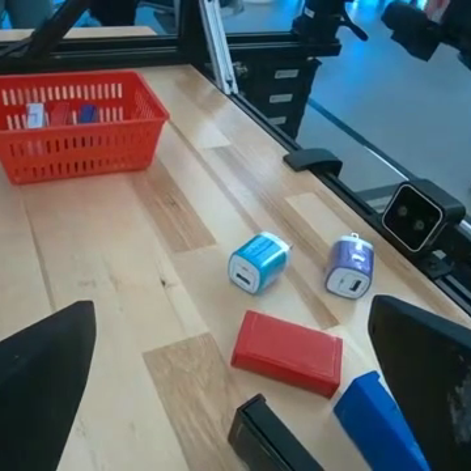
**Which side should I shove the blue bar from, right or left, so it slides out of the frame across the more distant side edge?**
right

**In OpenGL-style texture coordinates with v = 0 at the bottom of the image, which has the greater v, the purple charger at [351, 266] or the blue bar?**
the purple charger

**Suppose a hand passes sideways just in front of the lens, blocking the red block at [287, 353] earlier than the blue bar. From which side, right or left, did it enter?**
left

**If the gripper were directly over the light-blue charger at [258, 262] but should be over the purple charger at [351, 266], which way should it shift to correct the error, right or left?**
right

